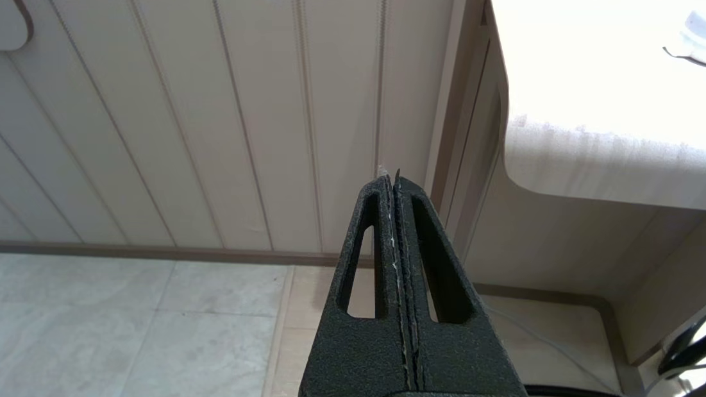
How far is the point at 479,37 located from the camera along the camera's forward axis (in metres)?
0.418

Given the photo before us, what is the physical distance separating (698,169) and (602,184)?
5.4 centimetres

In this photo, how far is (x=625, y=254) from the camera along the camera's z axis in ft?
2.803

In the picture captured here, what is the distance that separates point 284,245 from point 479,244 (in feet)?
1.479

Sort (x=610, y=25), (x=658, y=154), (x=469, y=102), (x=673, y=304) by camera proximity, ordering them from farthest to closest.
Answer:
(x=673, y=304)
(x=469, y=102)
(x=610, y=25)
(x=658, y=154)

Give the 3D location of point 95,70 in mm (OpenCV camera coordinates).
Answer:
(-423, -210, 699)

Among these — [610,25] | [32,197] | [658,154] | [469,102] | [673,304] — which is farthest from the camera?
[32,197]

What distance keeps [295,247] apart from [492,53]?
0.758 m

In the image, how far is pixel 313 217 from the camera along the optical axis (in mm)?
933

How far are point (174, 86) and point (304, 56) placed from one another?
23.3 centimetres

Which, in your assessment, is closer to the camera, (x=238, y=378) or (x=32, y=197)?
(x=238, y=378)

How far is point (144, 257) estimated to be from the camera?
105.3 centimetres

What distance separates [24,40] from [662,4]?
0.827 metres

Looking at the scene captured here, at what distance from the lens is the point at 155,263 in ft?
3.430

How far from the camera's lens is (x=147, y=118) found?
30.01 inches

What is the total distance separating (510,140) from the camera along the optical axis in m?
0.276

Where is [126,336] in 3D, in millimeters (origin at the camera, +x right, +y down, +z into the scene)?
(-497, 304, 922)

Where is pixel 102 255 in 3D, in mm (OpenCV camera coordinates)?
(-627, 144, 1059)

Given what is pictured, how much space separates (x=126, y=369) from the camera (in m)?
0.873

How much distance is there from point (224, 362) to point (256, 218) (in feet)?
1.019

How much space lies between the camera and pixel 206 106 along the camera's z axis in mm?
736

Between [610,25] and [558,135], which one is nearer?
[558,135]

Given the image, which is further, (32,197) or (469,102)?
(32,197)
